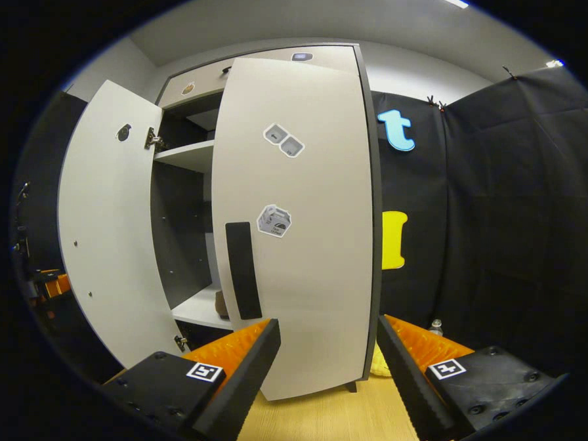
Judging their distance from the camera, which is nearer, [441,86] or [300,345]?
[300,345]

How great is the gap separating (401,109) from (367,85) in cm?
87.8

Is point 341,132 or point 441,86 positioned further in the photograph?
point 441,86

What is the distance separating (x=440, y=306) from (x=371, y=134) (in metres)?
1.253

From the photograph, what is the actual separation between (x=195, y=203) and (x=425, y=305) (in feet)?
4.420

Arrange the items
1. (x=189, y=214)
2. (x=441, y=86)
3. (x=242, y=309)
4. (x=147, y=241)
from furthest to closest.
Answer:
(x=441, y=86) > (x=189, y=214) > (x=147, y=241) > (x=242, y=309)

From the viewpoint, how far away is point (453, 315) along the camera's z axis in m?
0.840

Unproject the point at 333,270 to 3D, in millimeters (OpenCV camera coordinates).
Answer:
(66, 97, 341)

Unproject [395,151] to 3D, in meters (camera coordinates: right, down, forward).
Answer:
(0.525, -0.426, 0.964)

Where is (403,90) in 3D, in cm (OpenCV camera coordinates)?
(65.7, -96.7, 95.8)

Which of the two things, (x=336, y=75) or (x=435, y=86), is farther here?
(x=435, y=86)

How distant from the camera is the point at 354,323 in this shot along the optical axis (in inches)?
13.78

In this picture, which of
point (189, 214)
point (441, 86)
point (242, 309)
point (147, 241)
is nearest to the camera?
point (242, 309)

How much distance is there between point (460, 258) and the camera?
861 millimetres

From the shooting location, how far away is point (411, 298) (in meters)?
1.000

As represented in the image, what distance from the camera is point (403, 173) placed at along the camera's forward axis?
97.0 centimetres

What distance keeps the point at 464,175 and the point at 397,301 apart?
0.893m

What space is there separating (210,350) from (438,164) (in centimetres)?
131.9

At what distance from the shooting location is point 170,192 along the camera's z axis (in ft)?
1.665

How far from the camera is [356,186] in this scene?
34.1cm

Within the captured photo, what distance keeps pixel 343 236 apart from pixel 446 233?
102.2 centimetres

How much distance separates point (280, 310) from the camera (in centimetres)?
33.4

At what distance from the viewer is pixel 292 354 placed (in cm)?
34.3
